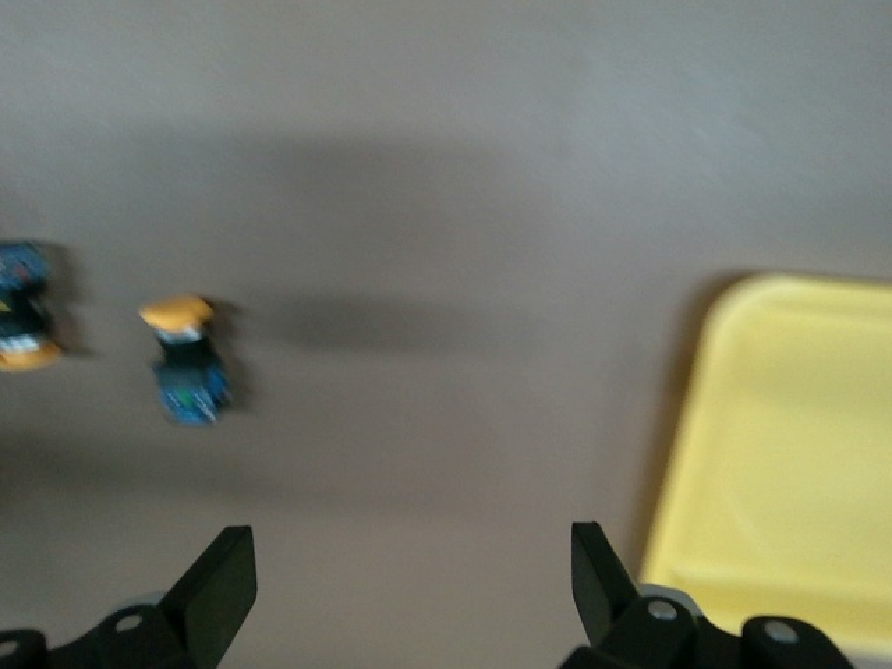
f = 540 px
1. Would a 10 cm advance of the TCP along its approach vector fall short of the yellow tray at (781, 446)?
yes
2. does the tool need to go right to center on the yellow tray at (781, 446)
yes
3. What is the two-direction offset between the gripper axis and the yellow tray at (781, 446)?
right by 23.8 cm / down by 3.8 cm
